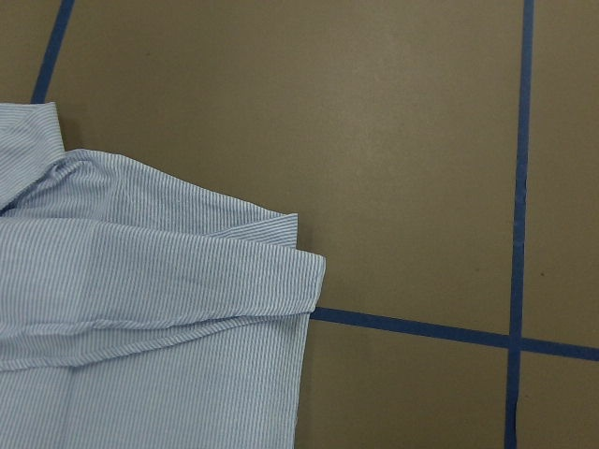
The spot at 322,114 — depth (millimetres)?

Its depth is about 357 mm.

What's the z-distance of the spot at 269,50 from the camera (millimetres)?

365 mm.

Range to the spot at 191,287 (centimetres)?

It's roughly 30.3 cm from the lens.

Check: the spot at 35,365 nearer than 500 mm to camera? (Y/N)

Y

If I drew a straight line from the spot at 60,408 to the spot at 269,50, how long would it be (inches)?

I get 12.1 in.

